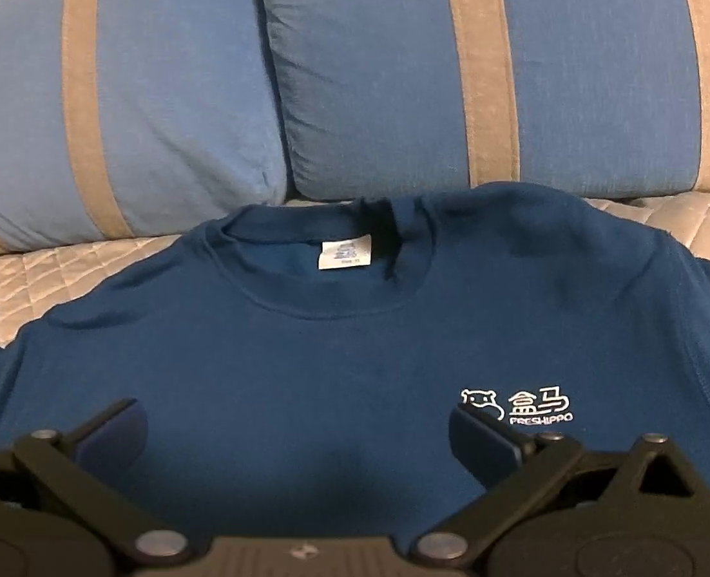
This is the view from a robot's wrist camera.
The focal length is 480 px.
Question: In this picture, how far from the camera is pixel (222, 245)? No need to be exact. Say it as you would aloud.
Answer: three hundred seventy-nine millimetres

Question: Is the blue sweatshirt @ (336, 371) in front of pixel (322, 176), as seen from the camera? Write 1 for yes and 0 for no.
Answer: 1

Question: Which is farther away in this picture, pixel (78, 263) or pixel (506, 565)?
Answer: pixel (78, 263)

